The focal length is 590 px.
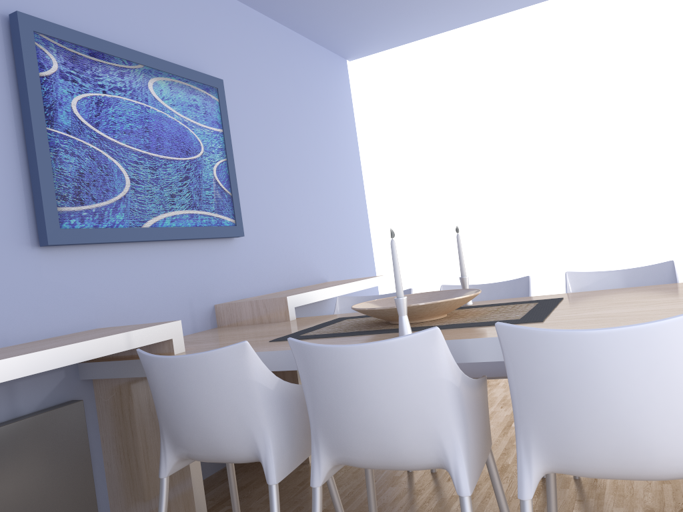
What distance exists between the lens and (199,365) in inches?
67.7

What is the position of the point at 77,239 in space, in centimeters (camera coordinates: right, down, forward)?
(-105, -7, 236)

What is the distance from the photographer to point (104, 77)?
2597 millimetres

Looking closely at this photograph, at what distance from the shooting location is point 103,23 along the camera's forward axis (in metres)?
2.72

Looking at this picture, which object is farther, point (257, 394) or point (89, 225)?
point (89, 225)

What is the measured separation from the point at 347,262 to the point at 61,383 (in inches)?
104

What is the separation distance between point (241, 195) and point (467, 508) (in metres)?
2.45

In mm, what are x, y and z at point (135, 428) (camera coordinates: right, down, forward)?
(-812, 680, 2333)

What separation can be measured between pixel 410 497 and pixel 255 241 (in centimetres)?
178

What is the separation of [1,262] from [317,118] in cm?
278

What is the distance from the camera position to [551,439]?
1347 millimetres

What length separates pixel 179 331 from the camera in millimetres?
2256

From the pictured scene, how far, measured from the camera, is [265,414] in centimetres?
174

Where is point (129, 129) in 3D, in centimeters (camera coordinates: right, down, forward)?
(-96, -57, 269)

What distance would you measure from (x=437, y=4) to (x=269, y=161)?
5.55 ft

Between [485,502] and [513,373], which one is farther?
[485,502]

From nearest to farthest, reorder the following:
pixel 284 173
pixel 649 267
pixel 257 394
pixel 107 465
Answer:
pixel 257 394
pixel 107 465
pixel 649 267
pixel 284 173

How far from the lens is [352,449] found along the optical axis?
157 cm

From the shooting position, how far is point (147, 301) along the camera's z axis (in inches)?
108

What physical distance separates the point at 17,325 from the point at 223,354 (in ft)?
3.18

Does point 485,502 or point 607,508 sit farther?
point 485,502

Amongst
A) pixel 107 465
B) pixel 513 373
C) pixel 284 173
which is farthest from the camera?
pixel 284 173

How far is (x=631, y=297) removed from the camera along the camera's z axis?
2068mm
